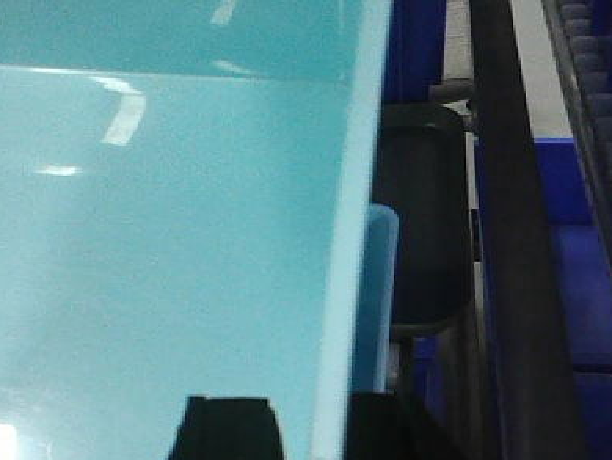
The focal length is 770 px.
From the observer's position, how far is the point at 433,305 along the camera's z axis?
0.512 meters

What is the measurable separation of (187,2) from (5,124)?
0.063m

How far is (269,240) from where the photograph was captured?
211 millimetres

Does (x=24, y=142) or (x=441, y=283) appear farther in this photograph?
(x=441, y=283)

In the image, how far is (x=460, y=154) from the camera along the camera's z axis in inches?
24.73

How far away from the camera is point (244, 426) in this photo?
102 millimetres

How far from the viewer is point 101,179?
0.699 ft

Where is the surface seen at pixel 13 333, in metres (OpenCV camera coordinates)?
(-0.077, 0.027, 0.203)

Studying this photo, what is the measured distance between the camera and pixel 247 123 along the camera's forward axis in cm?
22.4

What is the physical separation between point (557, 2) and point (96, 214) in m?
0.653

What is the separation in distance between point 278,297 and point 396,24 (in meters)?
0.452

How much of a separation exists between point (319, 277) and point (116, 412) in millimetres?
64

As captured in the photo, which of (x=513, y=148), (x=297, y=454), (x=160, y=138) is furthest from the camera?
(x=513, y=148)

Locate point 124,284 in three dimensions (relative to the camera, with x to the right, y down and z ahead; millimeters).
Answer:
(-48, 15, 207)

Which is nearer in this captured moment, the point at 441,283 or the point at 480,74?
the point at 441,283

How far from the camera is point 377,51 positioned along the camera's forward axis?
0.135 m

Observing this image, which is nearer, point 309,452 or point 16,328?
point 309,452

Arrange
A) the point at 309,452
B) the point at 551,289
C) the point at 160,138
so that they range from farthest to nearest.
the point at 551,289 → the point at 160,138 → the point at 309,452

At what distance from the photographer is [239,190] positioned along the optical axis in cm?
21.4

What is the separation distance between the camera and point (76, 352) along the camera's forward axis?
20.2cm

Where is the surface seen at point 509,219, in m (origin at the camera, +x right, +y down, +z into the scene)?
(0.136, -0.007, 0.519)

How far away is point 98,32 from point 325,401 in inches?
6.25

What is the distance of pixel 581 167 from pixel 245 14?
1.479ft
